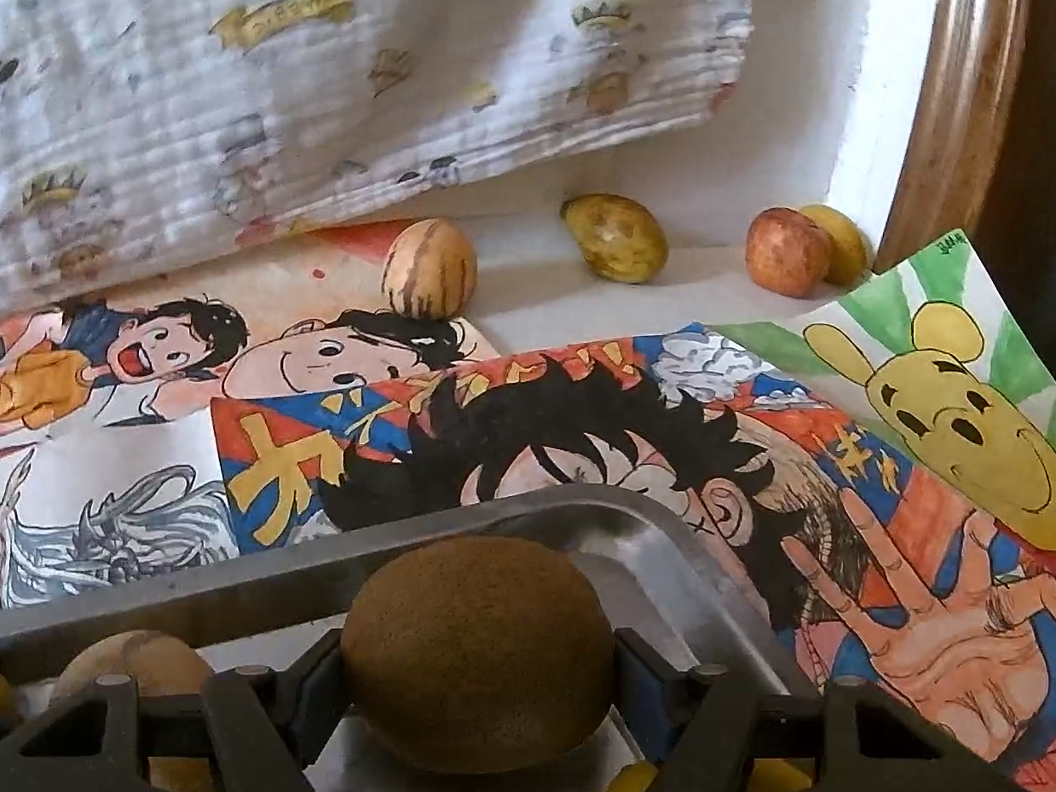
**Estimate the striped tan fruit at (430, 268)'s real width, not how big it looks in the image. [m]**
Around 0.048m across.

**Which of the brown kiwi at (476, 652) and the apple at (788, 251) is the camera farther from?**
It's the apple.

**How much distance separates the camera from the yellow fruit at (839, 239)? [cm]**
I'd say 40.0cm.

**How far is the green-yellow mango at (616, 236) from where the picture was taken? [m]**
That's 0.359m.

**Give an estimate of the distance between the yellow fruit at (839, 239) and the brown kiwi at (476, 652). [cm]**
Around 44.9cm.

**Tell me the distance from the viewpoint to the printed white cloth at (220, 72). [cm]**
24.1cm or so.

